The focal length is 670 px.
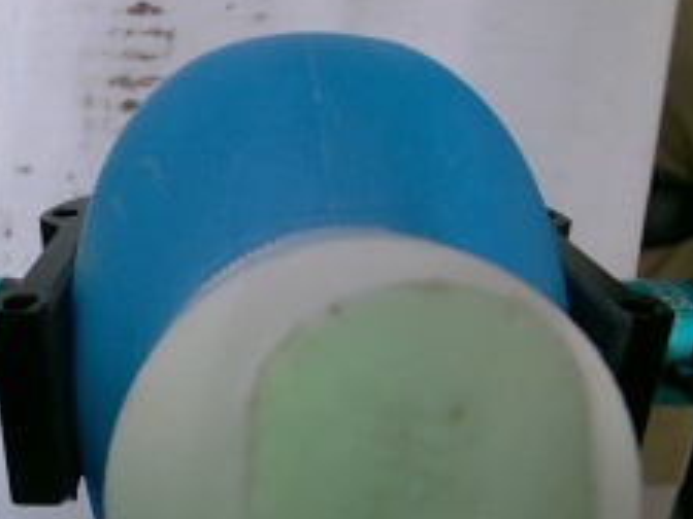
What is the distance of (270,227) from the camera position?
0.246 feet

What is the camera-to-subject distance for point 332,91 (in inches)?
3.41

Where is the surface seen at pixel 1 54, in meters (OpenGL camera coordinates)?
(-0.163, 0.098, -0.294)

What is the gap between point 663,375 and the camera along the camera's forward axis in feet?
0.297

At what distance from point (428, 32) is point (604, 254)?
5.10 inches

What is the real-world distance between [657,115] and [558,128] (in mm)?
44

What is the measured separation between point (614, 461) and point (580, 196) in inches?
10.80

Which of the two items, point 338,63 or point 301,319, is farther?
point 338,63

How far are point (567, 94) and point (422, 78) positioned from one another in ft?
0.811

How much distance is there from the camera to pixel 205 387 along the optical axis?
0.059m

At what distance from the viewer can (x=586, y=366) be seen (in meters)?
0.067

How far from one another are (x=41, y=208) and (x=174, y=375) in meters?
0.276

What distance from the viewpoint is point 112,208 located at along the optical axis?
8.2 centimetres

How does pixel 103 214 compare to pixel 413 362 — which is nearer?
pixel 413 362

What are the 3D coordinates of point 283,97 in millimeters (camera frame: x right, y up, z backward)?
(-8, 21, -85)

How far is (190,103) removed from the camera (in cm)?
8.6

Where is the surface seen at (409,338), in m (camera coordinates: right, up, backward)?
(0.005, -0.007, -0.062)

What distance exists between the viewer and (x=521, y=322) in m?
0.065

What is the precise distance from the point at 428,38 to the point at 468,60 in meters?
0.021

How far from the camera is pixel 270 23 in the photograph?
30.4 cm
